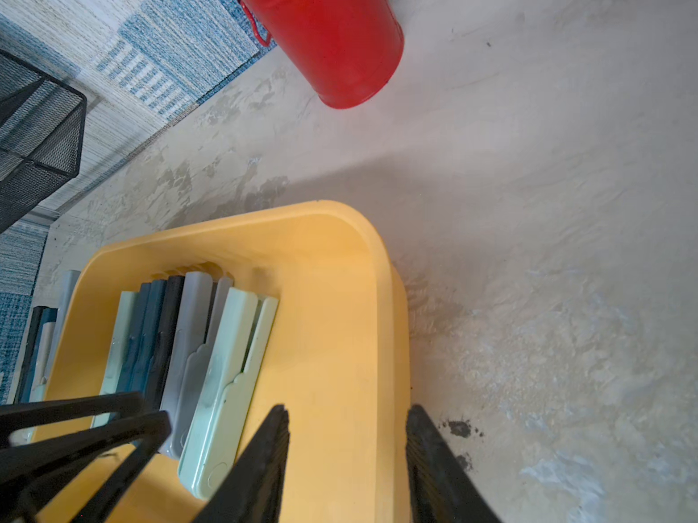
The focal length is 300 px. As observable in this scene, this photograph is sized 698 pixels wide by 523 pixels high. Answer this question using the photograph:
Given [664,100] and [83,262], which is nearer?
[664,100]

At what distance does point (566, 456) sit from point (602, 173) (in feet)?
0.465

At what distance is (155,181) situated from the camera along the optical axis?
1.432 ft

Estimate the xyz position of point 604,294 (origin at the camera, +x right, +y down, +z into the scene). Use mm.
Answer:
(133, 16, 157)

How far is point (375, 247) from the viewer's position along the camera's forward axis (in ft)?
0.522

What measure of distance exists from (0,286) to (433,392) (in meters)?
0.851

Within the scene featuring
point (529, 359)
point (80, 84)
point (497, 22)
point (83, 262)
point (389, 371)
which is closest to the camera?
point (389, 371)

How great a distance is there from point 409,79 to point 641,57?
0.479 feet

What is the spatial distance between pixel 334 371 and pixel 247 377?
0.243 feet

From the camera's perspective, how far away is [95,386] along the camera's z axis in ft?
1.047

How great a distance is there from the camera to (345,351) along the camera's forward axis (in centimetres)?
21.8

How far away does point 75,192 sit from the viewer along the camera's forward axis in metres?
0.593

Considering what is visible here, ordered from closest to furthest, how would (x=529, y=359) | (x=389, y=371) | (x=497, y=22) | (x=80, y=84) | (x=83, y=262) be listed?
(x=389, y=371) < (x=529, y=359) < (x=497, y=22) < (x=80, y=84) < (x=83, y=262)

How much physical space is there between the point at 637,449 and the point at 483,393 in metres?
0.066

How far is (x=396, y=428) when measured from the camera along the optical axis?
0.454 ft

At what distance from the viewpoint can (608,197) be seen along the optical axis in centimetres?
16.5

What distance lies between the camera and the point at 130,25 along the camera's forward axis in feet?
1.178

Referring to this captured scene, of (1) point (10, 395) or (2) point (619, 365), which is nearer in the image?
(2) point (619, 365)

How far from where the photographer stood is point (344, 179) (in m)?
0.260

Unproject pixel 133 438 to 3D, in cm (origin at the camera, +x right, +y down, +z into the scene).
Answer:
(-12.3, 9.4, 17.1)

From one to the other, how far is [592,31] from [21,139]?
0.732 meters

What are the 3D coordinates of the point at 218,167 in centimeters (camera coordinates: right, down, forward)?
(-15.9, -10.7, 36.2)

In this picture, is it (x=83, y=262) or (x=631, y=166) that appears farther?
(x=83, y=262)
